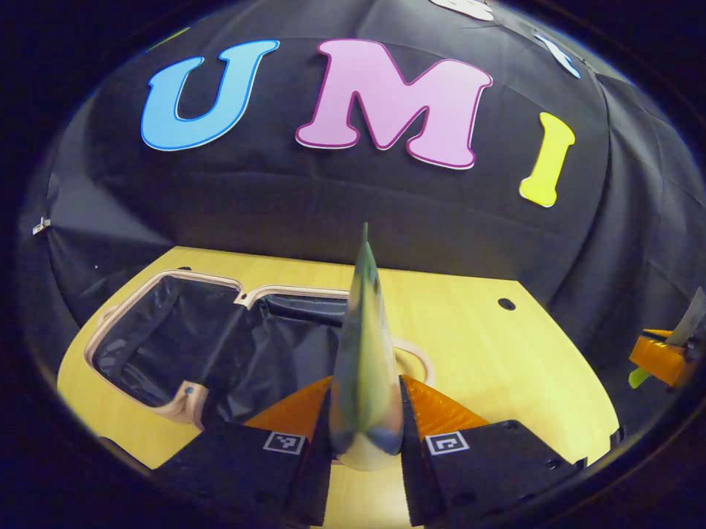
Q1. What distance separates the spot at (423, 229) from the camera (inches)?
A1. The spot at (423, 229) sits about 20.5 inches away.

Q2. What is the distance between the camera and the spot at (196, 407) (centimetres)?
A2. I'd say 17.6 centimetres.

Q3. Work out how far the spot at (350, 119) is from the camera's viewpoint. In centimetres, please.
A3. Roughly 34.8 centimetres from the viewpoint.

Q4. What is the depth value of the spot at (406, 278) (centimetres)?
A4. Around 60.0 centimetres.

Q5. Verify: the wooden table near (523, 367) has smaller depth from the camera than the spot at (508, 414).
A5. No.

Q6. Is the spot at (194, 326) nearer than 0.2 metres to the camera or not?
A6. No.

